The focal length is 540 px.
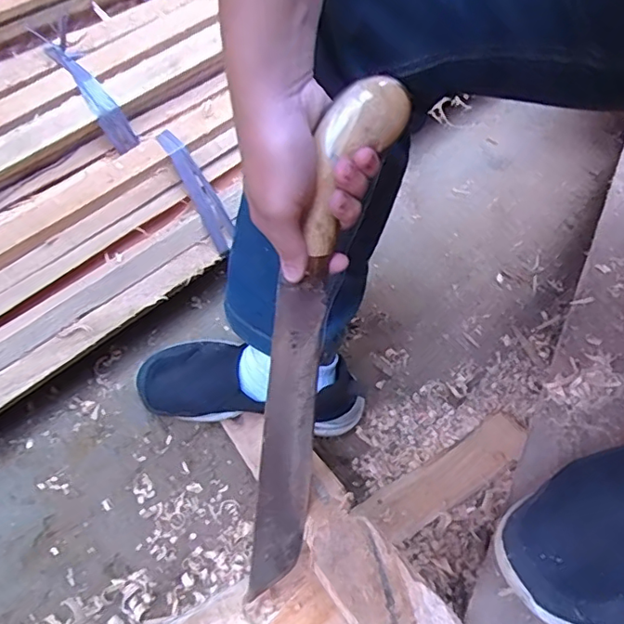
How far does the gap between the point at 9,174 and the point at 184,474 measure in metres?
0.369

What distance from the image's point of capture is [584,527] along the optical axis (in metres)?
0.318

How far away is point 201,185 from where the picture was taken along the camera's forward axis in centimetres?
62.5

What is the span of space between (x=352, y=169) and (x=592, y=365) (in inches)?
12.03

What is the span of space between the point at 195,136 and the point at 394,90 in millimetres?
341

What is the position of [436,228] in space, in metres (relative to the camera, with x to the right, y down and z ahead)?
(0.187, -0.124, 0.809)

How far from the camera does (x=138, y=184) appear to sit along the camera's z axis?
1.914 feet

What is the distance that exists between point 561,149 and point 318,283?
0.728m

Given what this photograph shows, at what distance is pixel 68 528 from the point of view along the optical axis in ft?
1.909

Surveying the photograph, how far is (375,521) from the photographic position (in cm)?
58.7

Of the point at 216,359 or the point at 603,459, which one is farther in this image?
the point at 216,359

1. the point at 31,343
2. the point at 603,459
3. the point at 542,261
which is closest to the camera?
the point at 603,459

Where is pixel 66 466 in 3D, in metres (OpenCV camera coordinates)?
(-0.276, 0.174, 0.608)

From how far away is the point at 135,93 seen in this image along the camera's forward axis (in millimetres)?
573

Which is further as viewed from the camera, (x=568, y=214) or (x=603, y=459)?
(x=568, y=214)

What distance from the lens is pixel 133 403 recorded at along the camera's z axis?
0.658m

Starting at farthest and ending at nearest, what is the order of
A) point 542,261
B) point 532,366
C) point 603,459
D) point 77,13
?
1. point 542,261
2. point 532,366
3. point 77,13
4. point 603,459

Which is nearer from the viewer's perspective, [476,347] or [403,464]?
[403,464]

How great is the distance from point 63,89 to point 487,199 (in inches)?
24.07

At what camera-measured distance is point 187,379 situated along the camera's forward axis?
0.608m

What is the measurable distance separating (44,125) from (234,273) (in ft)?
0.783

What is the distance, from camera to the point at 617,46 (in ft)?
1.155

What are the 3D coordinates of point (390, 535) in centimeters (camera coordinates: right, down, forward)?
(8.4, 23.8, 57.7)
